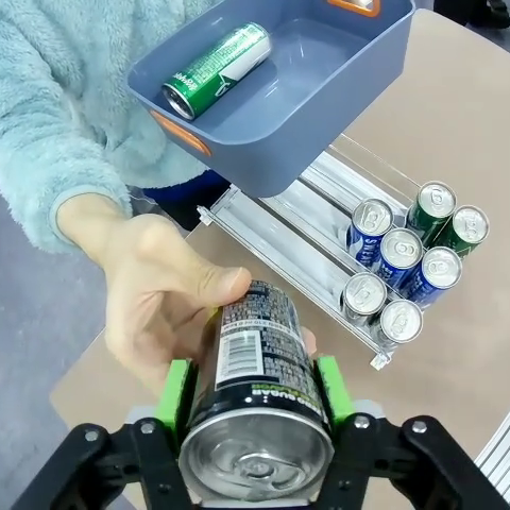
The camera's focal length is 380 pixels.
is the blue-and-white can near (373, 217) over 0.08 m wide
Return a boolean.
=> false
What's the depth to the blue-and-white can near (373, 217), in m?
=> 0.457
